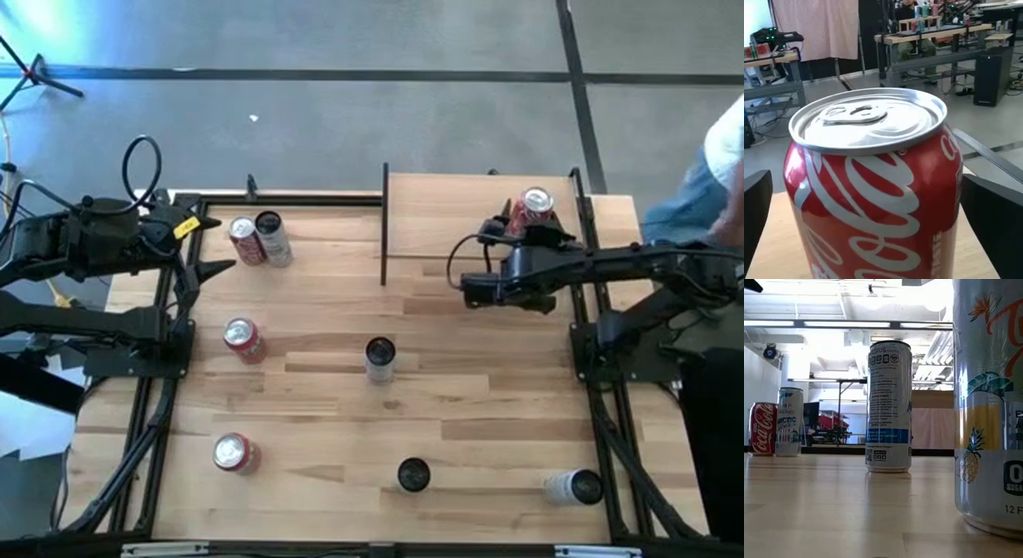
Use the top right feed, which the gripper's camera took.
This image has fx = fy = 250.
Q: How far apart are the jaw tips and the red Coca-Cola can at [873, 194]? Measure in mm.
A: 42
